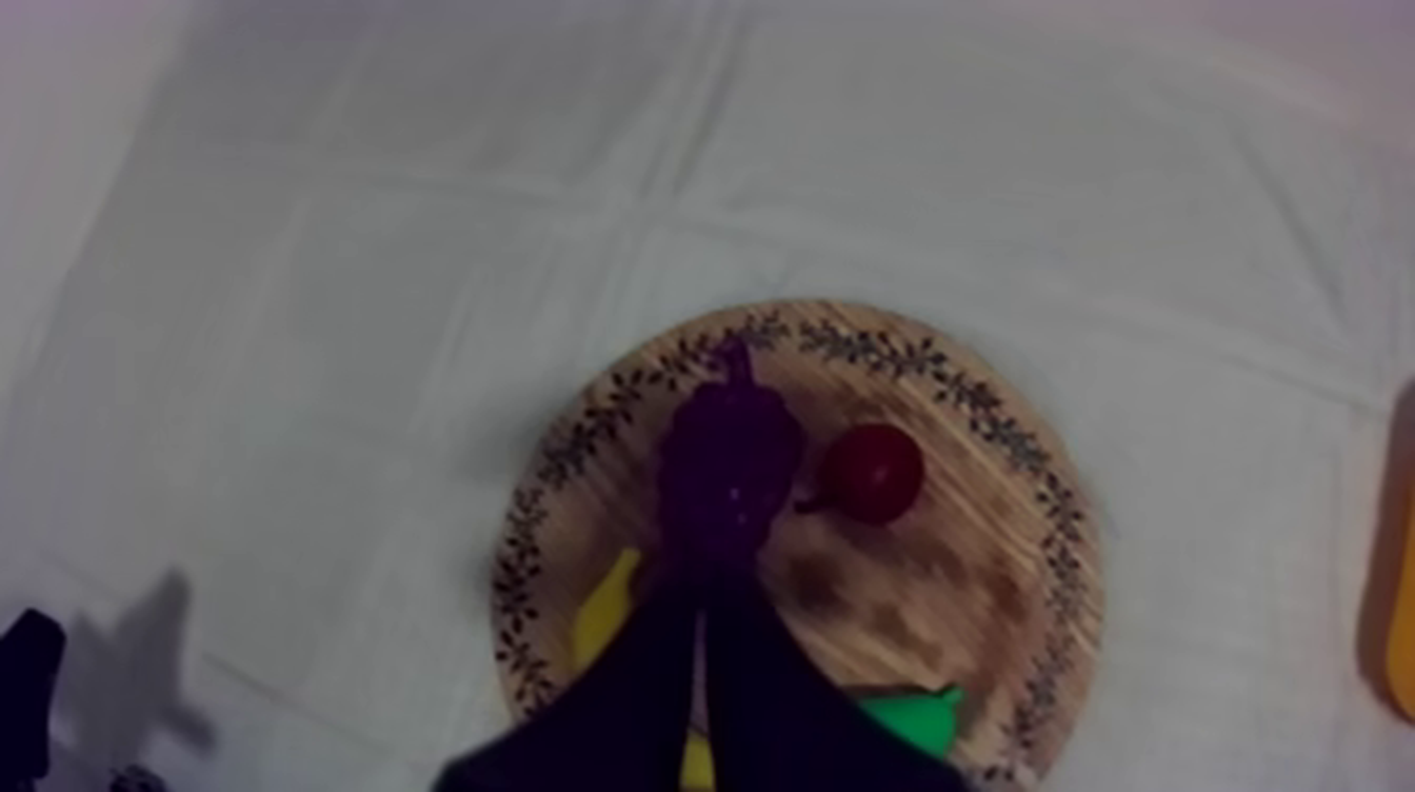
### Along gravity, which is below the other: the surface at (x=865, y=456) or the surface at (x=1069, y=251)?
The surface at (x=1069, y=251).

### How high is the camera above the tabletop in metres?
0.409 meters.

